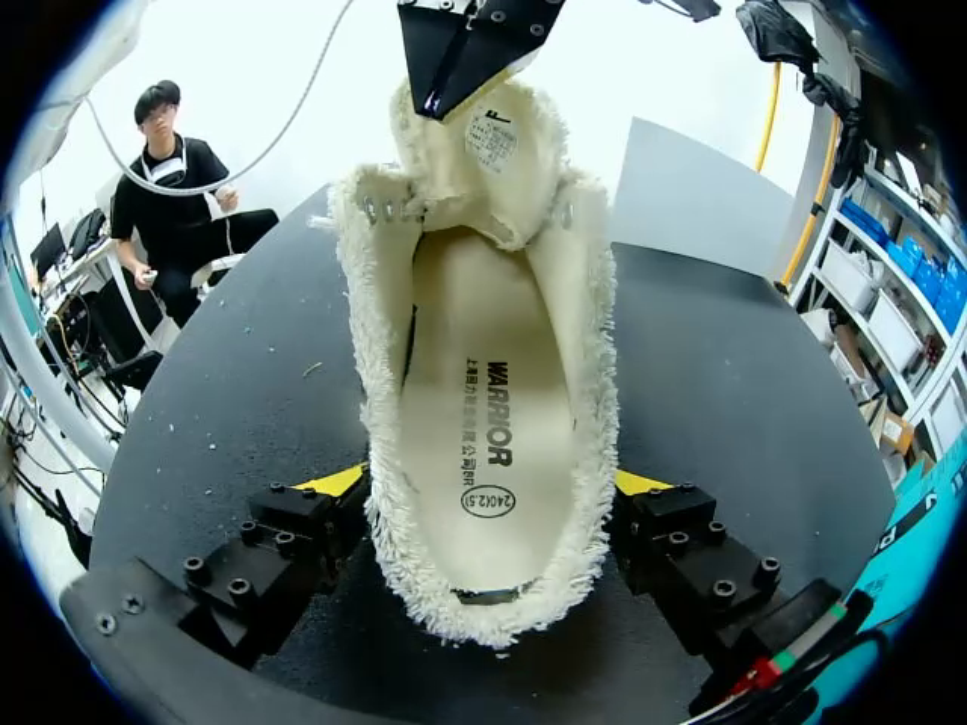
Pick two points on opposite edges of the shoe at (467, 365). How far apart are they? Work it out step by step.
True size: about 7.1 cm
Endpoints: (361, 379), (612, 348)
Size in the image = sqrt((612 - 361)^2 + (379 - 348)^2) = 253 px
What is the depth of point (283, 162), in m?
0.936
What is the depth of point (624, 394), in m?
0.161
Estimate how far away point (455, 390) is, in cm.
11.8
